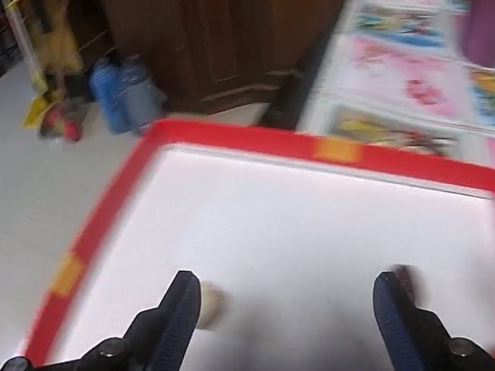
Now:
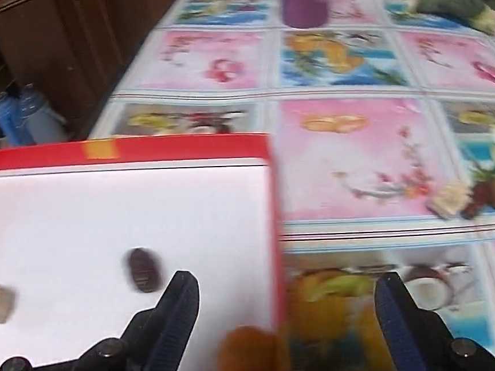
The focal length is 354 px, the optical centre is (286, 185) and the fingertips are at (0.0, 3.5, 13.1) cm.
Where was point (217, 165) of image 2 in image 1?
[455, 191]
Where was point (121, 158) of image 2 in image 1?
[358, 163]
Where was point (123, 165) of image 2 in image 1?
[358, 171]
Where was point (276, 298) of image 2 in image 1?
out of view
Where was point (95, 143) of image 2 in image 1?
[332, 143]
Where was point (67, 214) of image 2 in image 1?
[292, 212]
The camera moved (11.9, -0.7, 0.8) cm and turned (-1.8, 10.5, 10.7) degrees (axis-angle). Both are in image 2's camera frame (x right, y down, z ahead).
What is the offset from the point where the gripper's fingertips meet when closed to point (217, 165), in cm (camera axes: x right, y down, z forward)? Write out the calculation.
Match in image 1: (455, 191)
Lens distortion: too large to triangulate
Estimated depth ~ 24.3 cm
Right of the camera = (x - centre x) * depth / focal length = (217 - 286) * 24.3 / 354 = -4.7 cm
Down from the camera = (y - centre y) * depth / focal length = (165 - 185) * 24.3 / 354 = -1.4 cm
From the fingertips = (right, down, depth) - fingertips = (-4.7, -1.4, 24.3) - (0.0, 3.5, 13.1) = (-4.7, -4.9, 11.2) cm
Between the fingers? no
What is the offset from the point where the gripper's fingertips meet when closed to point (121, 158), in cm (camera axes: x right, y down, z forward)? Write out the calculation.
Match in image 1: (358, 163)
Lens distortion: too large to triangulate
Estimated depth ~ 23.5 cm
Right of the camera ~ -11.9 cm
Down from the camera ~ -2.0 cm
From the fingertips = (right, down, depth) - fingertips = (-11.9, -2.0, 23.5) - (0.0, 3.5, 13.1) = (-11.9, -5.5, 10.4) cm
Between the fingers? no
